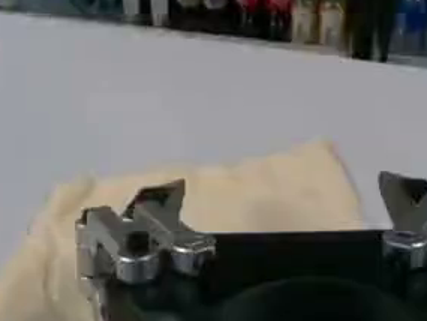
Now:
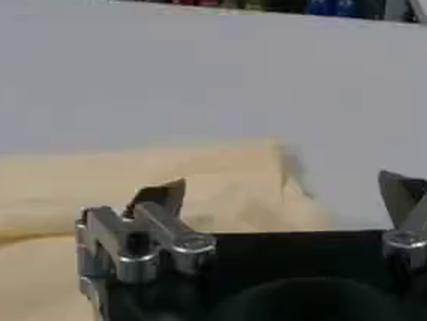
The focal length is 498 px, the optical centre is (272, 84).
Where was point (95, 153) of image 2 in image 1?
out of view
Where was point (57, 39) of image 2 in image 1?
[60, 115]
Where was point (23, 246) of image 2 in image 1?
out of view
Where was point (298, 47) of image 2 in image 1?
out of view
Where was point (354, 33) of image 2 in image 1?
out of view
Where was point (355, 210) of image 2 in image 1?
out of view
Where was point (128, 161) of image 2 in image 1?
out of view
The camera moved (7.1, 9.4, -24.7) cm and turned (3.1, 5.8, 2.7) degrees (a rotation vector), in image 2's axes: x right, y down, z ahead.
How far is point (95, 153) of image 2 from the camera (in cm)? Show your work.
Same point in image 1: out of view, so can't triangulate
Depth by eye: about 38.6 cm
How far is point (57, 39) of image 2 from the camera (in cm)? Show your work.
Same point in image 1: (60, 115)
Lens distortion: small
Corrected for the turn = (60, 115) rotated by (-3.1, -5.8, -2.7) degrees = (-1, 156)
Shift in y = 156 - 39 = 117 px
Pixels from centre = 156 - 84 = 72 px
Depth = (focal length * move down - pixels from centre * move ahead) / shift = (498 * 9.4 - 72 * (-24.7)) / 117 = (4681.2 - (-1778.4)) / 117 = 6459.6 / 117 = 55.2 cm
